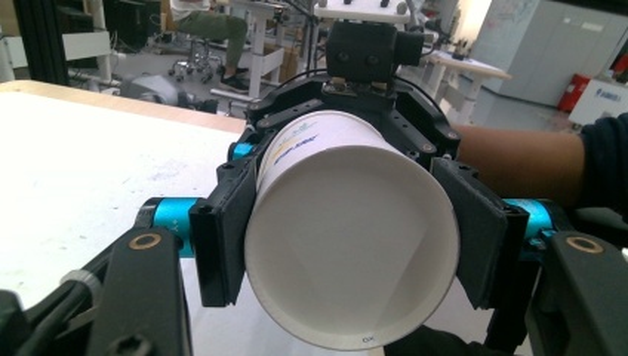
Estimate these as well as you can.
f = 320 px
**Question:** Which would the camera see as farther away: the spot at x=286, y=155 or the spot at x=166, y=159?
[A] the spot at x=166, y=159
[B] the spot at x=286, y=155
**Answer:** [A]

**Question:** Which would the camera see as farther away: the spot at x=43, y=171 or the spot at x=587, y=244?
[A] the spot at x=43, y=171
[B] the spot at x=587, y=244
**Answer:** [A]

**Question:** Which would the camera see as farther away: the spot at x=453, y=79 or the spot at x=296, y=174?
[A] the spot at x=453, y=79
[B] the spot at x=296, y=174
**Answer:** [A]

